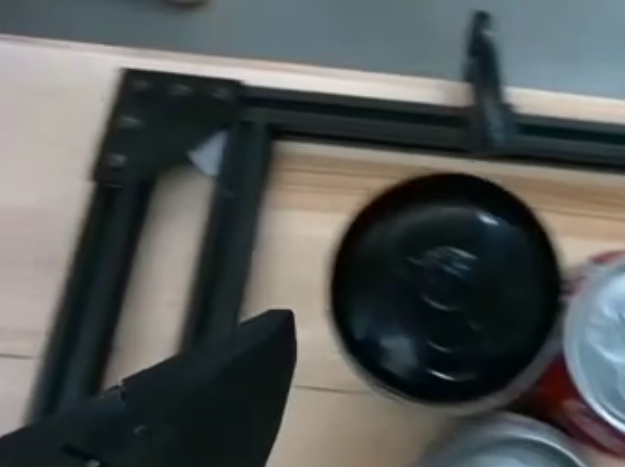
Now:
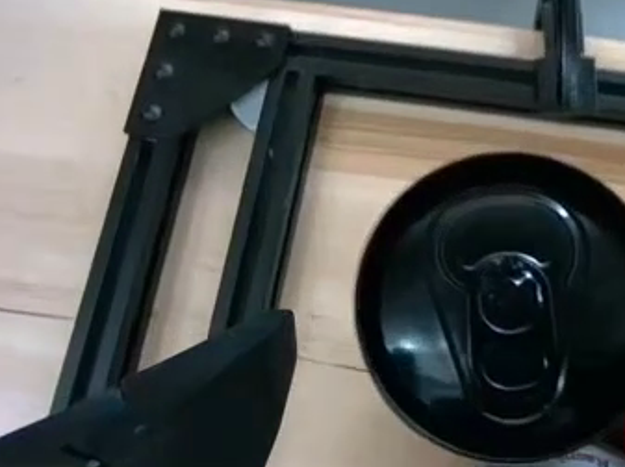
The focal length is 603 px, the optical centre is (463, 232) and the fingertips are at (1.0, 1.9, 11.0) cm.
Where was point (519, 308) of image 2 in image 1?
[455, 290]
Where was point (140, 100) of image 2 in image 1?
[105, 151]
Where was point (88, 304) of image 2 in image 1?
[53, 341]
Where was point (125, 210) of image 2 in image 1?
[91, 250]
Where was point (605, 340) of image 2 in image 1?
[524, 315]
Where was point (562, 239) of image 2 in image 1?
[488, 239]
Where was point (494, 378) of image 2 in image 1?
[437, 343]
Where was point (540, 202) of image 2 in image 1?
[470, 212]
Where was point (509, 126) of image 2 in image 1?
[440, 165]
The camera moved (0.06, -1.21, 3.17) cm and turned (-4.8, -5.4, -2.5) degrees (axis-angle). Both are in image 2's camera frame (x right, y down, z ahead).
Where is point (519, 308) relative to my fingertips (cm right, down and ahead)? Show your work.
Same point in image 1: (455, 290)
Lens distortion: small
With the camera's turn undone = (455, 290) rotated by (4.8, 5.4, 2.5) degrees = (510, 240)
Parallax in y = 240 − 308 = -68 px
Pixels from centre = 240 − 232 = 8 px
Depth = (focal length × move down − pixels from centre × move ahead) ÷ parallax = (603 × (-1.21) − 8 × 3.17) ÷ (-68) = (-729.63 − 25.36) ÷ (-68) = -754.99 ÷ (-68) = 11.1 cm
Right of the camera = (x − centre x) × depth ÷ focal length = (519 − 463) × 11.1 ÷ 603 = 1.0 cm
Down from the camera = (y − centre y) × depth ÷ focal length = (308 − 232) × 11.1 ÷ 603 = 1.4 cm
From the fingertips = (right, down, depth) − fingertips = (1.0, 1.4, 11.1) − (1.0, 1.9, 11.0) = (0.0, -0.5, 0.1) cm
If I closed now, would that point be between the fingertips? yes
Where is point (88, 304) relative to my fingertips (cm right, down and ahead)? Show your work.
Same point in image 1: (53, 341)
Lens distortion: small
With the camera's turn undone = (53, 341) rotated by (4.8, 5.4, 2.5) degrees = (132, 269)
Parallax in x = 132 − 88 = 44 px
Pixels from centre = 132 − 463 = -331 px
Depth = (focal length × move right − pixels from centre × move ahead) ÷ parallax = (603 × 0.06 − (-331) × 3.17) ÷ 44 = (36.18 − (-1049.27)) ÷ 44 = 1085.45 ÷ 44 = 24.7 cm
Right of the camera ≈ -15.5 cm
Down from the camera ≈ 3.0 cm
From the fingertips = (right, down, depth) − fingertips = (-15.5, 3.0, 24.7) − (1.0, 1.9, 11.0) = (-16.5, 1.1, 13.7) cm
If I closed now, would that point be between the fingertips? no
